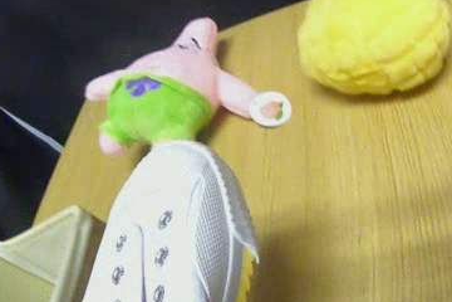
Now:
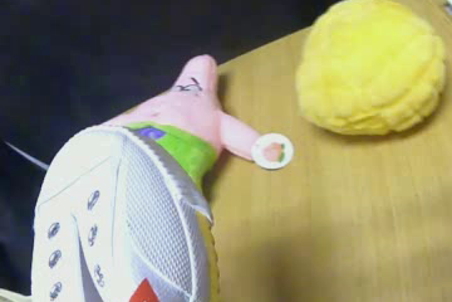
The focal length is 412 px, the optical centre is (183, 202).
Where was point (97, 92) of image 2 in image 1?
[93, 50]
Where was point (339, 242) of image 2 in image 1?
[338, 202]
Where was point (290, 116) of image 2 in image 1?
[290, 74]
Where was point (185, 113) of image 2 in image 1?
[182, 68]
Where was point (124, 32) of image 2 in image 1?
out of view
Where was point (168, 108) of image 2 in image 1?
[166, 63]
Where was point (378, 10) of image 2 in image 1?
out of view
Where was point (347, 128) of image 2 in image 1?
[349, 85]
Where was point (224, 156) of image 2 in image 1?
[220, 112]
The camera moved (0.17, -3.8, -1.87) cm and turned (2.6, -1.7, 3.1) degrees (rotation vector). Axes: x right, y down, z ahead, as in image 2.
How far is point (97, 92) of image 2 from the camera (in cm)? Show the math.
In image 1: (93, 50)
Lens distortion: too large to triangulate
Depth by eye ≈ 101.0 cm
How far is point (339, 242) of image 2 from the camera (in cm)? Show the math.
In image 1: (338, 202)
Lens distortion: too large to triangulate
Depth by eye ≈ 37.5 cm
